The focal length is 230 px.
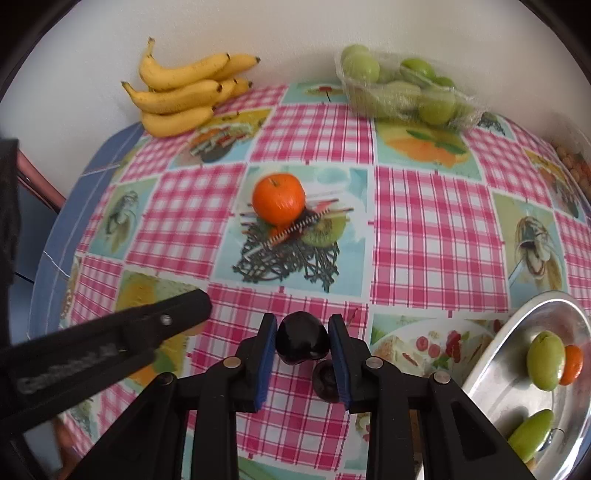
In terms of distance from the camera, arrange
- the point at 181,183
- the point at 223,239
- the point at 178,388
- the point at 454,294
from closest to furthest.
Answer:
the point at 178,388 → the point at 454,294 → the point at 223,239 → the point at 181,183

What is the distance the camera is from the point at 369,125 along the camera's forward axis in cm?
21.4

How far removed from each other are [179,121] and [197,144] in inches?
2.60

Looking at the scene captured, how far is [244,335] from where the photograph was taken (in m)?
0.15

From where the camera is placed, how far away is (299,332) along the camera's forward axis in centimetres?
11.0

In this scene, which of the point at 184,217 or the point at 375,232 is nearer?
the point at 375,232

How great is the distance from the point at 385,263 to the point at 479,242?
0.298 ft

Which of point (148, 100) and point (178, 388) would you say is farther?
point (148, 100)

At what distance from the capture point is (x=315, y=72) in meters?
0.27

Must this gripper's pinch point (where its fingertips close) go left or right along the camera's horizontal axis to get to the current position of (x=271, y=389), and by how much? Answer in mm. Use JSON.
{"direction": "left", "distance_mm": 20}

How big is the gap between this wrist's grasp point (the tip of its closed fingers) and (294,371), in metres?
0.04

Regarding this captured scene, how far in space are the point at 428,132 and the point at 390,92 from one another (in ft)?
0.22

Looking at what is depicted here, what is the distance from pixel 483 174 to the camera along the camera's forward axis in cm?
16.6

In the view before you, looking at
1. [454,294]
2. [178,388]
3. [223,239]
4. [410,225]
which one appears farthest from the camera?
[223,239]

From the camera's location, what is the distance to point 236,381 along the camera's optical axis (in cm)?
7.1

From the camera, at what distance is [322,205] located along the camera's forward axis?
0.595 feet

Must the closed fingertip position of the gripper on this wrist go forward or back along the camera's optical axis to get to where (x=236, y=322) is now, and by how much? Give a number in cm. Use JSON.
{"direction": "forward", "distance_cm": 2.7}

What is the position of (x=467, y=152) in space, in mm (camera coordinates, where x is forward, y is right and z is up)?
(180, 187, 120)

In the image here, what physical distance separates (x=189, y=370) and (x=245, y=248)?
109mm

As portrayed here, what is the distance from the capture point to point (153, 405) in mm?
52

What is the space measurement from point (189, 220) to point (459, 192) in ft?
0.85

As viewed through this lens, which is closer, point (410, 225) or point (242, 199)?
point (410, 225)

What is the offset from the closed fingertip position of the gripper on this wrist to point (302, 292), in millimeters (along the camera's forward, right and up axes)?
(28, 1, 14)

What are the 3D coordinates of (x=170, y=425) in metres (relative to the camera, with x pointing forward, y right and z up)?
(0.048, -0.040, -0.051)

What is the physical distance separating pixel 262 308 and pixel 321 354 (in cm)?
6.2

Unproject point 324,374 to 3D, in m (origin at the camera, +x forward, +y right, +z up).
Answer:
(0.120, 0.014, -0.066)

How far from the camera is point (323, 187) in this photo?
0.615 feet
